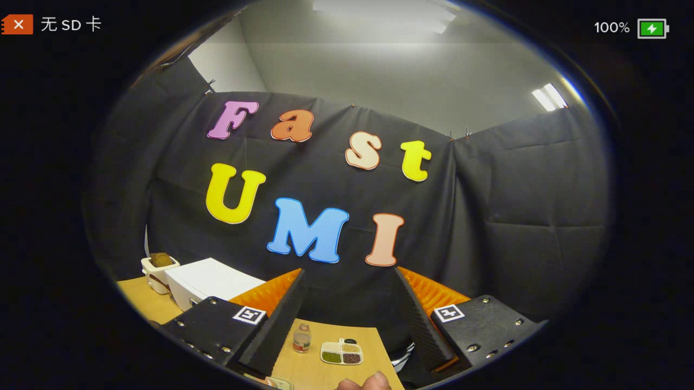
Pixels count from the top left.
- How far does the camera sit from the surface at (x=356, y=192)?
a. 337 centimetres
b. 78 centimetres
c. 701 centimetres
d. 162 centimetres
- b
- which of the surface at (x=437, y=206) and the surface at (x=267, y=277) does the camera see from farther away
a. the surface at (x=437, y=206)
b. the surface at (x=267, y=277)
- a
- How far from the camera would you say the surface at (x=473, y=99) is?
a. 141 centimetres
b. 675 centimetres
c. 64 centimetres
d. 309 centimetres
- a
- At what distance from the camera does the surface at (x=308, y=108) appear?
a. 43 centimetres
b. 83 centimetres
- b
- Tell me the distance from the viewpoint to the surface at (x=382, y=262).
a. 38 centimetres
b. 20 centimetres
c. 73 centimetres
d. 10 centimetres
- c
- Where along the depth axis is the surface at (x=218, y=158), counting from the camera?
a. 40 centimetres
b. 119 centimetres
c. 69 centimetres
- c
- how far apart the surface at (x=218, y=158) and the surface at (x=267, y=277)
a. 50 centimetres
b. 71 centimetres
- b
